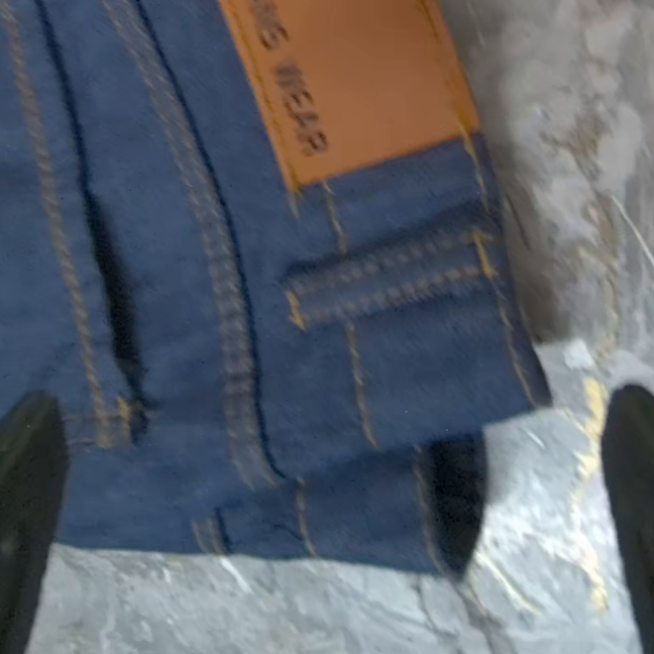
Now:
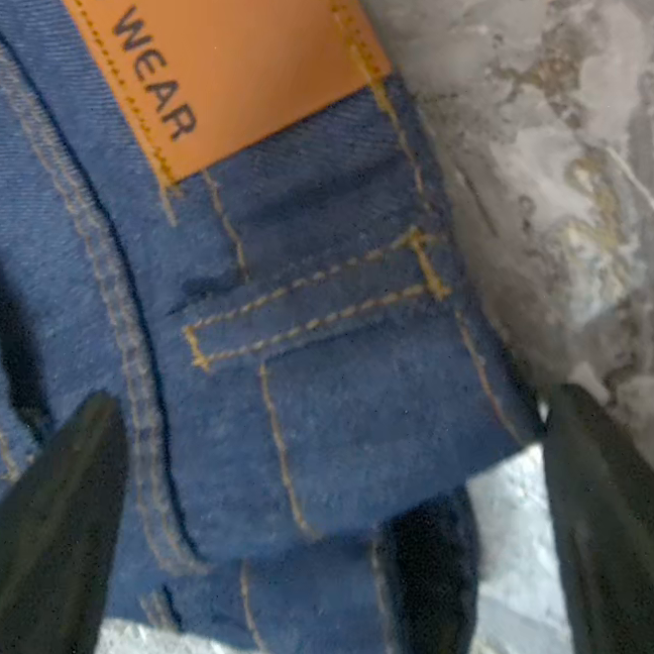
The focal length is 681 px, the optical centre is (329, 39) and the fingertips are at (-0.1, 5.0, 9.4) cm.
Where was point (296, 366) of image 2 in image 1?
[376, 324]
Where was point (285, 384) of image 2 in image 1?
[366, 336]
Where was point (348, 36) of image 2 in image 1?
[451, 101]
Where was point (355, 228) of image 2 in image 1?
[437, 228]
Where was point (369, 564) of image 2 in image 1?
[413, 475]
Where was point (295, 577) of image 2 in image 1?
[347, 491]
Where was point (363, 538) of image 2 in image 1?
[409, 456]
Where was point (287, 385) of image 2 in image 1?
[367, 337]
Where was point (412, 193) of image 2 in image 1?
[480, 209]
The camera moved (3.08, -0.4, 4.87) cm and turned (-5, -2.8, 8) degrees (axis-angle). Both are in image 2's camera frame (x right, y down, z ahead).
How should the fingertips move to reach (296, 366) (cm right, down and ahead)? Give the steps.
Same point in image 1: (376, 324)
Lens distortion: small
Corrected for the turn = (376, 324) rotated by (5, 2.8, -8) degrees = (442, 247)
Disparity in x = 442 − 296 = 146 px
Pixels from centre = 442 − 329 = 113 px
Depth = (focal length × move right − pixels from centre × move ahead) ÷ disparity = (681 × 3.08 − 113 × 4.87) ÷ 146 = (2097.48 − 550.31) ÷ 146 = 1547.17 ÷ 146 = 10.6 cm
Right of the camera ≈ -0.5 cm
Down from the camera ≈ 4.8 cm
Offset = (right, down, depth) − fingertips = (-0.5, 4.8, 10.6) − (-0.1, 5.0, 9.4) = (-0.4, -0.2, 1.2) cm
Between the fingers? maybe
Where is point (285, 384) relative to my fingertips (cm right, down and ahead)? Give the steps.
Same point in image 1: (366, 336)
Lens distortion: small
Corrected for the turn = (366, 336) rotated by (5, 2.8, -8) degrees = (434, 259)
Disparity in x = 434 − 285 = 149 px
Pixels from centre = 434 − 329 = 105 px
Depth = (focal length × move right − pixels from centre × move ahead) ÷ disparity = (681 × 3.08 − 105 × 4.87) ÷ 149 = (2097.48 − 511.35) ÷ 149 = 1586.13 ÷ 149 = 10.6 cm
Right of the camera ≈ -0.7 cm
Down from the camera ≈ 5.1 cm
Offset = (right, down, depth) − fingertips = (-0.7, 5.1, 10.6) − (-0.1, 5.0, 9.4) = (-0.6, 0.1, 1.2) cm
Between the fingers? maybe
